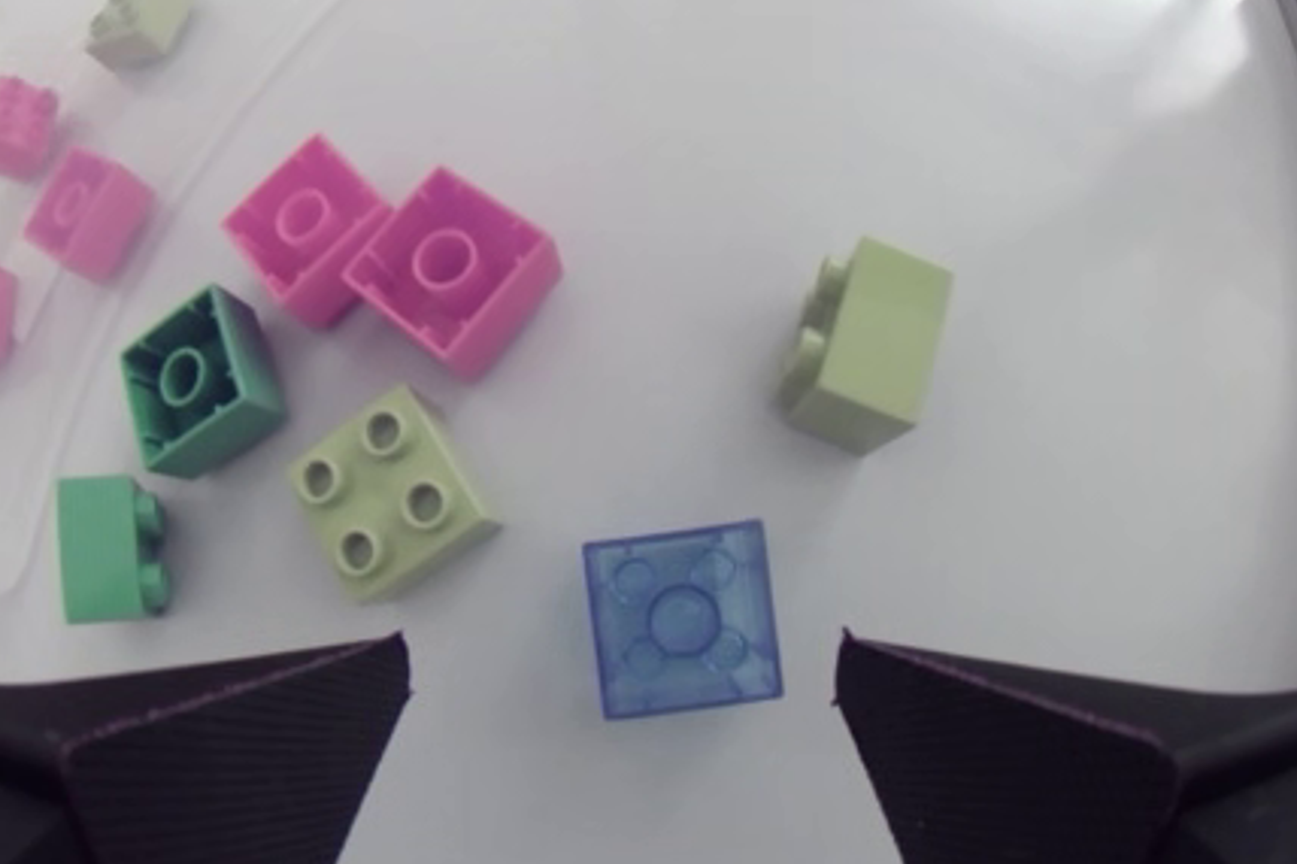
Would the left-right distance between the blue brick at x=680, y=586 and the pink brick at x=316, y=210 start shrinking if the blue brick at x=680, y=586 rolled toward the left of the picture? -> yes
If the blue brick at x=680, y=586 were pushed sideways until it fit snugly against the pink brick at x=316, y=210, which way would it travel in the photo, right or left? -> left
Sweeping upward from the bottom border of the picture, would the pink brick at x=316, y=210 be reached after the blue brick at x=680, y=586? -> yes
